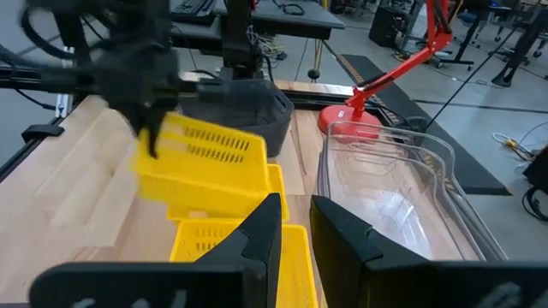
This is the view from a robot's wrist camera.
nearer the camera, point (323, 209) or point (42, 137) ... Point (323, 209).
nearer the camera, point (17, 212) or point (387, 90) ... Point (17, 212).
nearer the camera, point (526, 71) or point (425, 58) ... Point (425, 58).
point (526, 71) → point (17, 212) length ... 237.9 inches.
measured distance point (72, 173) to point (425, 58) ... 28.5 inches.
